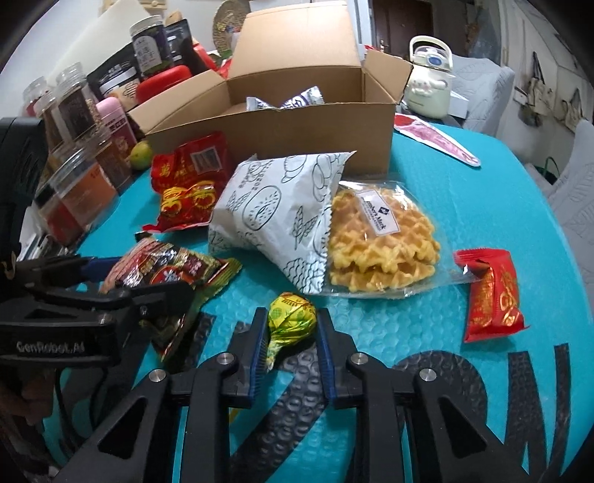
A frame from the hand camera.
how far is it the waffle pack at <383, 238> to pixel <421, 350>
0.070 m.
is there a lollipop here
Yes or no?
Yes.
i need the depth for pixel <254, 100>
0.285 m.
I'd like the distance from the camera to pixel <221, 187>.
0.188 m.
